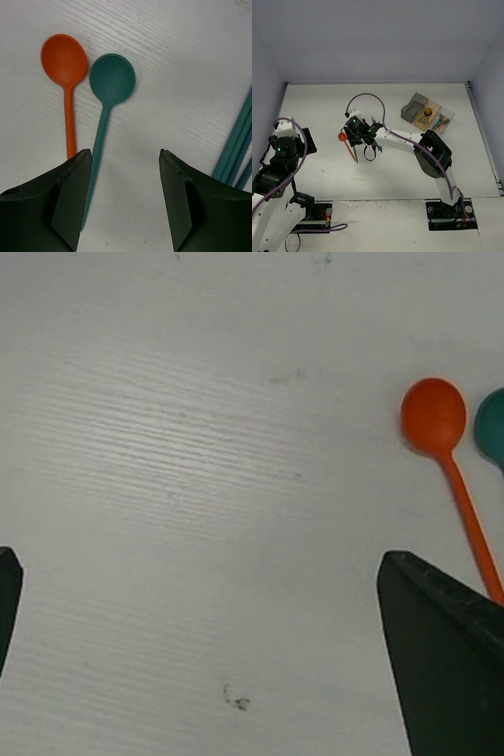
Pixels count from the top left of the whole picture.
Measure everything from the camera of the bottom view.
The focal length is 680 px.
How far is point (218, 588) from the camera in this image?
1.209 feet

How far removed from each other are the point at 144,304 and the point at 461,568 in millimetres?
240

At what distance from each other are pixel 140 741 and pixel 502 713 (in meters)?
0.290

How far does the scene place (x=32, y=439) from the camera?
375mm

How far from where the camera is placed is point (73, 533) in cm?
36.6

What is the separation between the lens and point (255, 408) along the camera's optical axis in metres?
0.393

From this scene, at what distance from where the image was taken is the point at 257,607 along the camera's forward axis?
369 mm

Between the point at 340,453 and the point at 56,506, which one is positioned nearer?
the point at 56,506

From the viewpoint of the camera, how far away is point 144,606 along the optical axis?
14.26 inches

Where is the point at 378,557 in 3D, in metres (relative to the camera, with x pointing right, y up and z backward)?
(0.070, -0.030, -0.382)

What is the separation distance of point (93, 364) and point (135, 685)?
183 mm

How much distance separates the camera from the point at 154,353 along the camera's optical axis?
39.4 centimetres

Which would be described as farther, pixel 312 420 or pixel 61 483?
pixel 312 420

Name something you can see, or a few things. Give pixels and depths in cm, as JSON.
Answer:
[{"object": "spoons", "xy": [435, 415], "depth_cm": 39.0}]

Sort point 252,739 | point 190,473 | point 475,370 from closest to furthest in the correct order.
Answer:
1. point 252,739
2. point 190,473
3. point 475,370

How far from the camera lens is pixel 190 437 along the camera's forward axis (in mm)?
385

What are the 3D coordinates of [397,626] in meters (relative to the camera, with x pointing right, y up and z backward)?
(0.029, -0.025, -0.139)

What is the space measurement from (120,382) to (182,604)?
0.132 m
